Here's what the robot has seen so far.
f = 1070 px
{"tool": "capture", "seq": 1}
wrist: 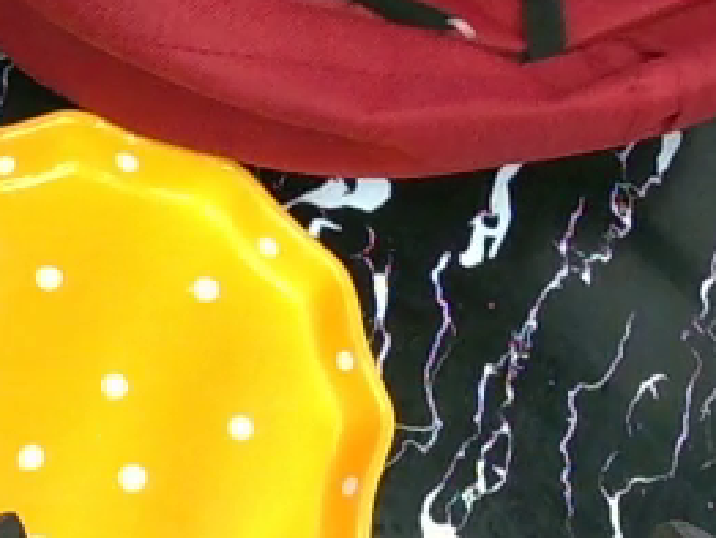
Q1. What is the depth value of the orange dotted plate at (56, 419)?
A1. 32.8 cm.

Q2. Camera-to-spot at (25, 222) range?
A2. 34.3 cm.

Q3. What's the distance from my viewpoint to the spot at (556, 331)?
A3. 39.3 cm.

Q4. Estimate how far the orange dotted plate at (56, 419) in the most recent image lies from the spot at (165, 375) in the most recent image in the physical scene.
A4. 3.7 cm.

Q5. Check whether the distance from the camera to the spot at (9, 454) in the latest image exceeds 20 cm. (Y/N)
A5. Y.

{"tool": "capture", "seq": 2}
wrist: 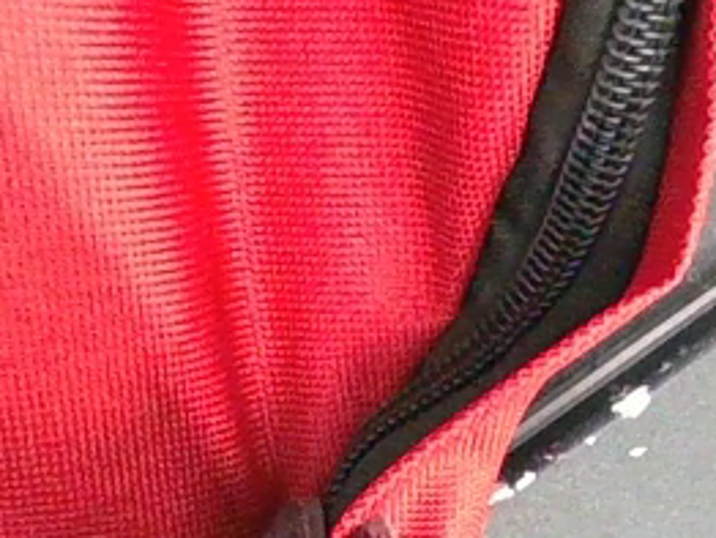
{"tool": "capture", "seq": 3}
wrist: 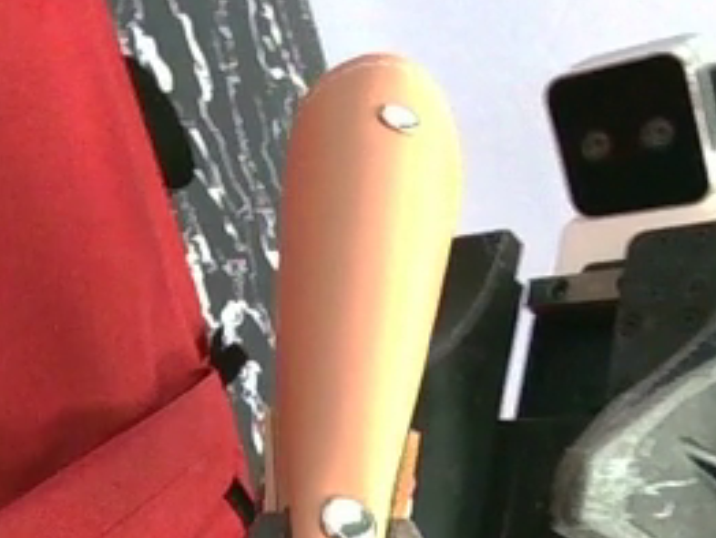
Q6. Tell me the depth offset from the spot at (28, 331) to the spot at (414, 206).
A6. -12.5 cm.

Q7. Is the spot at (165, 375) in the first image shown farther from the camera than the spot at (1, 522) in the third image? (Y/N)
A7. Y.

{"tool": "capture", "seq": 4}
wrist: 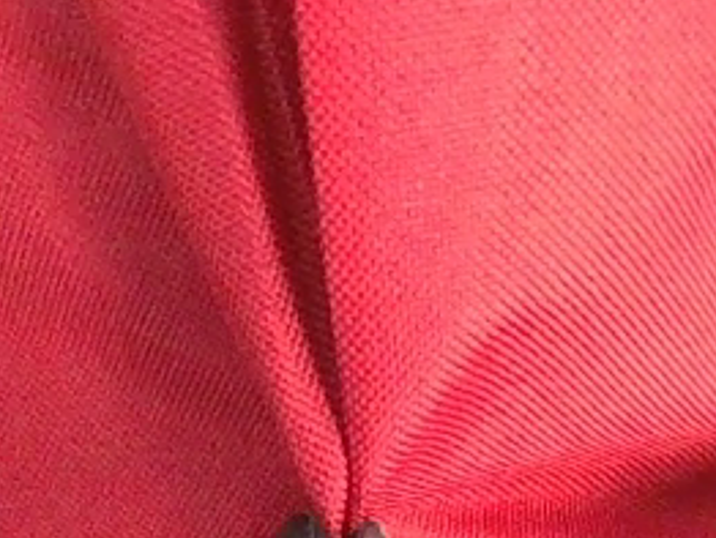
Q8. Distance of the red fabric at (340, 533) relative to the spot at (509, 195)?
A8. 5.5 cm.

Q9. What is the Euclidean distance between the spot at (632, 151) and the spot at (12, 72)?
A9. 9.3 cm.

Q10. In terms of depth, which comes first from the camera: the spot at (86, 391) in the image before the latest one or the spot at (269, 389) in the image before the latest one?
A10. The spot at (86, 391) in the image before the latest one.

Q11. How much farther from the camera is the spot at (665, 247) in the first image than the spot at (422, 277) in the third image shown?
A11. 26.3 cm.

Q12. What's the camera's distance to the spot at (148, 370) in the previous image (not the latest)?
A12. 33.5 cm.

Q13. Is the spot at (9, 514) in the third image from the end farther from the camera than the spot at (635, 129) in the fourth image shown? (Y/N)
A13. N.

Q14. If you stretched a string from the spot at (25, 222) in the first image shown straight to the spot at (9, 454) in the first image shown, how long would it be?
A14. 7.5 cm.

